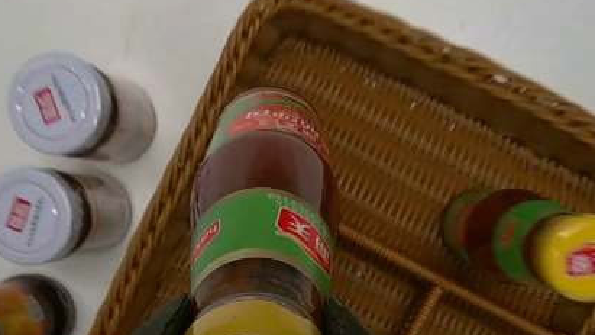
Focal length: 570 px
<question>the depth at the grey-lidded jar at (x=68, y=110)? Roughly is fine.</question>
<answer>Roughly 34 cm.</answer>
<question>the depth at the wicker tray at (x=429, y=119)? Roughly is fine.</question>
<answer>Roughly 40 cm.</answer>
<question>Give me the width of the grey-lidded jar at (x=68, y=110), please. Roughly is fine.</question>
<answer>Roughly 6 cm.</answer>
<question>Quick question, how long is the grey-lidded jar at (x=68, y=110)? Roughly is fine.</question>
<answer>Roughly 10 cm.</answer>
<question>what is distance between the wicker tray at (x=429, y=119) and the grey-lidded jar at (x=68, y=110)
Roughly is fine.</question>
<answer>Roughly 24 cm.</answer>
